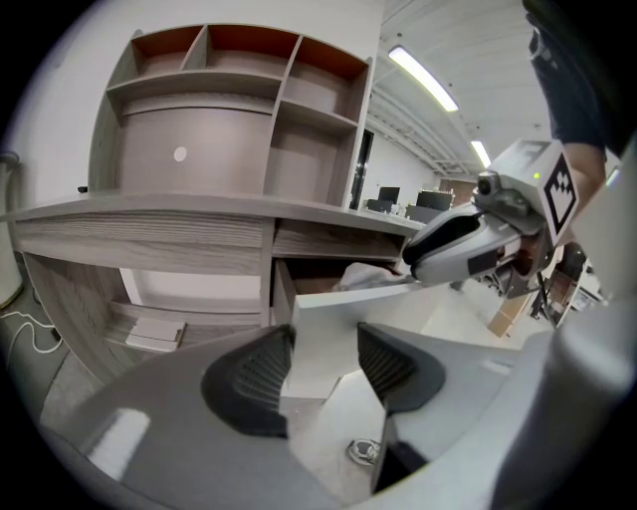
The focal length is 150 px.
the drawer seen at [338, 329] depth from viewpoint: 11 centimetres.
distant one of the surface at [302, 206], the surface at [375, 168]: The surface at [375, 168].
camera depth of the surface at [229, 218]: 13 centimetres.
the surface at [374, 156] depth estimate: 311 centimetres.
the drawer seen at [338, 329] → the surface at [369, 201] length: 350 centimetres.
the surface at [453, 183] depth estimate: 350 centimetres.
